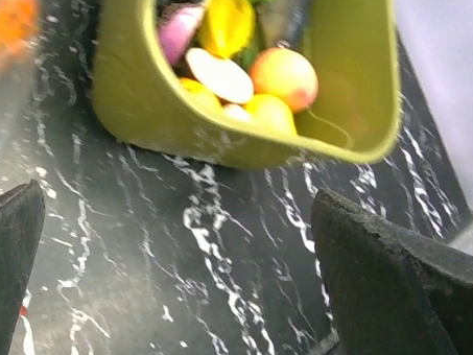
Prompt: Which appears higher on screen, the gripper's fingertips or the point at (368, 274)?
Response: The gripper's fingertips are higher in the photo.

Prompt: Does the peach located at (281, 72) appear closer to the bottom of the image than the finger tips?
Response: No.

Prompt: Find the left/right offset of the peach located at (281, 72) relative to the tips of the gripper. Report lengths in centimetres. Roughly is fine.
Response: About 11 cm to the right.

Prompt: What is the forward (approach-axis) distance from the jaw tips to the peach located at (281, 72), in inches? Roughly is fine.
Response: I'd say 11 in.

